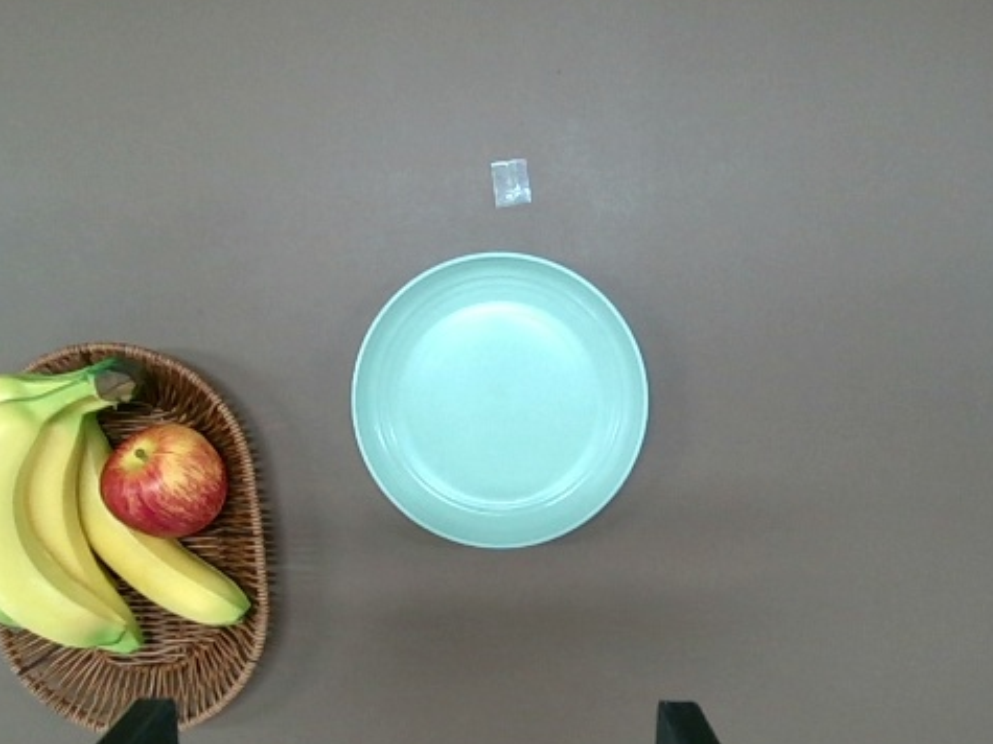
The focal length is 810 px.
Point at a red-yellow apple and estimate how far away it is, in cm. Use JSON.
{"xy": [164, 477], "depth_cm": 51.1}
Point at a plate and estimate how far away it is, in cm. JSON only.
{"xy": [498, 377], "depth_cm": 55.6}
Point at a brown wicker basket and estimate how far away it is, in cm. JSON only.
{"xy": [193, 663], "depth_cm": 58.8}
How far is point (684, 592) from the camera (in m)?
0.57
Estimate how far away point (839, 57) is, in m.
0.52
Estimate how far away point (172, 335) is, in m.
0.57
